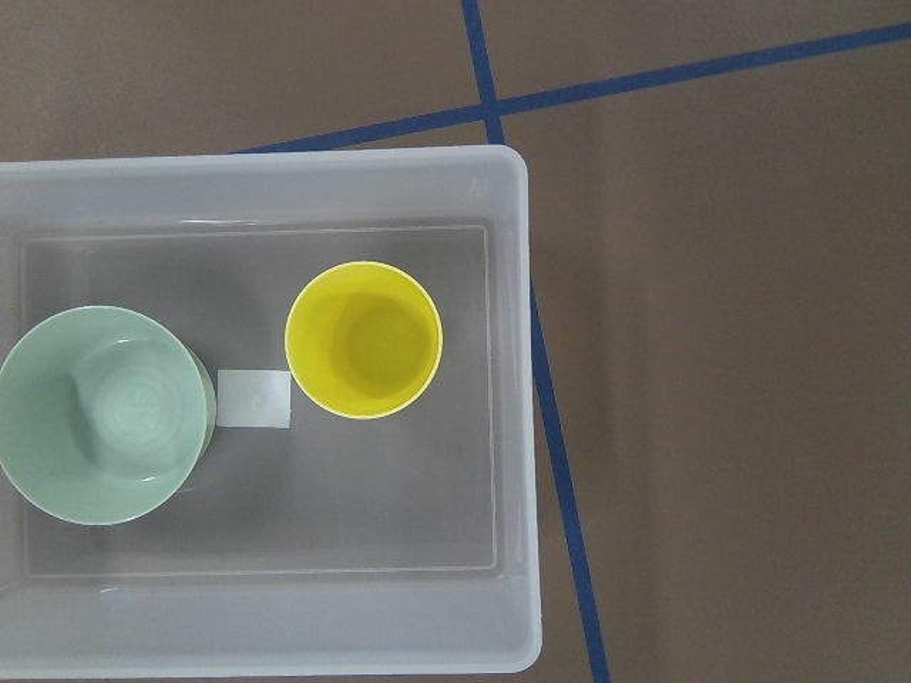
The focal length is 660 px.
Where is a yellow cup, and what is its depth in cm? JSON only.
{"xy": [365, 327], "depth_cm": 39.7}
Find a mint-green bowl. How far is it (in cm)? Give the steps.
Pixel: (106, 399)
Edges: (107, 306), (107, 524)
Size in pixels = 524 − 306 = 218 px
Real size ≈ 11.9 cm
Distance = focal length × real size ÷ size in pixels = 660 × 11.9 ÷ 218 = 36.0 cm
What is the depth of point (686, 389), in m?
0.396
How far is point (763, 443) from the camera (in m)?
0.394
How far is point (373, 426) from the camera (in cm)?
40.0
